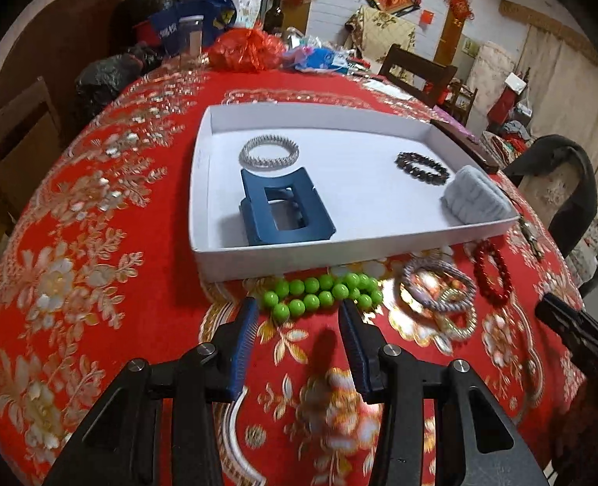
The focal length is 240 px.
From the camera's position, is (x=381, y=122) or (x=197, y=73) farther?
(x=197, y=73)

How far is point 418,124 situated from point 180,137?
34.2cm

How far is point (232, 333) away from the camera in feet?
0.301

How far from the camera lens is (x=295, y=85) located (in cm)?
43.2

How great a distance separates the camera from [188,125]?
267 mm

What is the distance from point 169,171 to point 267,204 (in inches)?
5.01

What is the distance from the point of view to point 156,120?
275 millimetres

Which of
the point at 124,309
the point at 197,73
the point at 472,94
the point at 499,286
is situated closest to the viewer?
the point at 124,309

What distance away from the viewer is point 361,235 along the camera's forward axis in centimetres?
17.9

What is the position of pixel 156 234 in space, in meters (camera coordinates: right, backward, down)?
(-0.105, -0.155, -0.007)

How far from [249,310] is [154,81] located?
26.16 inches

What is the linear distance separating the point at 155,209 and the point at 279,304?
130 mm

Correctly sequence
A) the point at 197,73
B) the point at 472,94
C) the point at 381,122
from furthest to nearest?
the point at 472,94 → the point at 197,73 → the point at 381,122

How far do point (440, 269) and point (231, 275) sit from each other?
0.156 meters

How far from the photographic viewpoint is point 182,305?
127mm

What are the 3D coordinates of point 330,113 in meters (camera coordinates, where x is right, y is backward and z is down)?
(0.041, -0.277, -0.167)

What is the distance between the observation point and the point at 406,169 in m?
0.249

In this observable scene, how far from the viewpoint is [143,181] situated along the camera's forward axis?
18.9 centimetres

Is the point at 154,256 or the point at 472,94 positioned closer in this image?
the point at 154,256

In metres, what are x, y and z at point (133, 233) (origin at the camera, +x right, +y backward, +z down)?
(-0.126, -0.152, -0.008)

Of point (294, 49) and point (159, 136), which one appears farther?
point (294, 49)

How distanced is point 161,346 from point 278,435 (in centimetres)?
7.9

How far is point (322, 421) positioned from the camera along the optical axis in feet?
0.320
